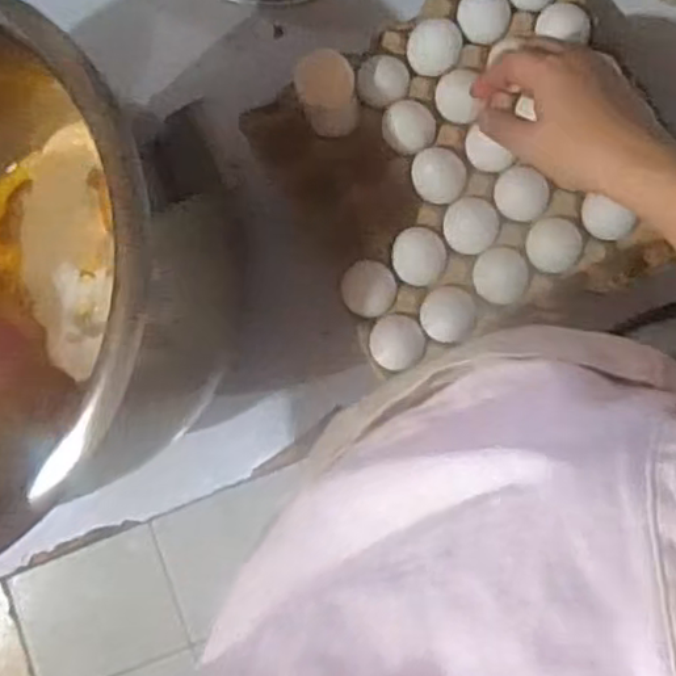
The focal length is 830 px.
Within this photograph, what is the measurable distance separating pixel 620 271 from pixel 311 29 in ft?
1.196

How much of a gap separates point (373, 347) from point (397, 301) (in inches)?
1.62

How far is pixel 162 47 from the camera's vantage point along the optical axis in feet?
2.636

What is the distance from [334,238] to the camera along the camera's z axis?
2.357ft

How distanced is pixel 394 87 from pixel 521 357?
1.094 feet

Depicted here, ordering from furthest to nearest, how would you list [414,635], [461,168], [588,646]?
[461,168] → [414,635] → [588,646]

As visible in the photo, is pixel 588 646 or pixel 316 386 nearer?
pixel 588 646

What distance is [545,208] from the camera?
634mm

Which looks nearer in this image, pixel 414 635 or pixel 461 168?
pixel 414 635

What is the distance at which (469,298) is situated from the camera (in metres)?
0.648

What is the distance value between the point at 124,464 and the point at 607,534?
43.1cm

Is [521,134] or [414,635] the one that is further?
[521,134]

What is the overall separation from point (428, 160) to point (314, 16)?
0.207 metres

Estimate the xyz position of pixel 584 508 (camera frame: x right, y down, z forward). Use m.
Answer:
(0.073, 0.049, 0.248)

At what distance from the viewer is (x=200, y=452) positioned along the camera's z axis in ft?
2.518

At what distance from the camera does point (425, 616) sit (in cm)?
25.4

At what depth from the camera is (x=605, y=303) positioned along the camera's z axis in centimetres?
62.9

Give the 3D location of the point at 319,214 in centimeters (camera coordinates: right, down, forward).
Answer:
(-1.5, -10.8, 71.8)

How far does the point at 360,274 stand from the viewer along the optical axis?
0.663m

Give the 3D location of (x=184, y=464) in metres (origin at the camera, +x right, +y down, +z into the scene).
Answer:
(-0.130, 0.105, 0.764)

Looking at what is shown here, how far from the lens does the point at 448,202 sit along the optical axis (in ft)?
2.160

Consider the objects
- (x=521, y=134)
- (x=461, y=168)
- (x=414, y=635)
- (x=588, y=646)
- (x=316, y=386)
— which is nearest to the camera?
(x=588, y=646)

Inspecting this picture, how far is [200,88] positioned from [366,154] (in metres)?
0.198
